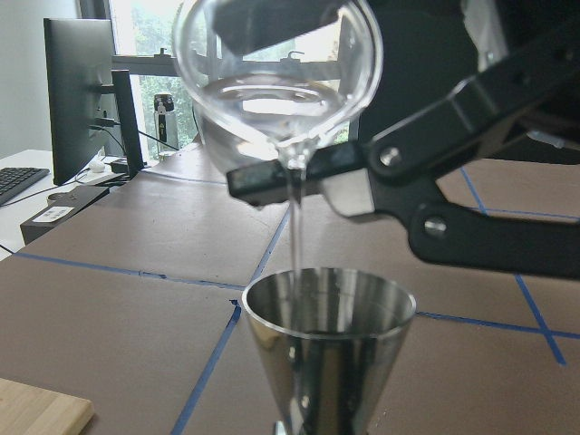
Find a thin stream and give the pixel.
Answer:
(295,227)

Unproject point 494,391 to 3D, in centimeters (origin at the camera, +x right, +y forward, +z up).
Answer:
(21.9, 45.2, -18.4)

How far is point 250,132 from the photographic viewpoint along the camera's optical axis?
0.364ft

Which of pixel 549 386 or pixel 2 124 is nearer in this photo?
pixel 549 386

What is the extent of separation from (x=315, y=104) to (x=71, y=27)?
93.5 centimetres

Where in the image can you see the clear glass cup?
(276, 82)

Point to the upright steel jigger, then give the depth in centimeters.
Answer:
[325,344], 16.8 centimeters

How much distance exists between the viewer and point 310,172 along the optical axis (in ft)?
0.37

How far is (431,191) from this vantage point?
4.04 inches

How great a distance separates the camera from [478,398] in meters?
0.44

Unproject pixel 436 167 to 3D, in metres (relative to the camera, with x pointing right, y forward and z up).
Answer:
(0.036, 0.103, 0.013)

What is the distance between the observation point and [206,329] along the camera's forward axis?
531mm

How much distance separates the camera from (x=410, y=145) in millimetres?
101

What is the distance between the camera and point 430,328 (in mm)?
544

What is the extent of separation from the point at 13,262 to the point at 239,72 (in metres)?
0.70

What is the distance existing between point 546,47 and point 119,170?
52.62 inches

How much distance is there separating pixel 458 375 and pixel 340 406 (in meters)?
0.34

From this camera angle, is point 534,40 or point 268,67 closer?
point 534,40

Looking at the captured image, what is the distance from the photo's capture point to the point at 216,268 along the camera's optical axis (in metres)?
0.66

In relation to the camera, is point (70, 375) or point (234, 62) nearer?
point (234, 62)
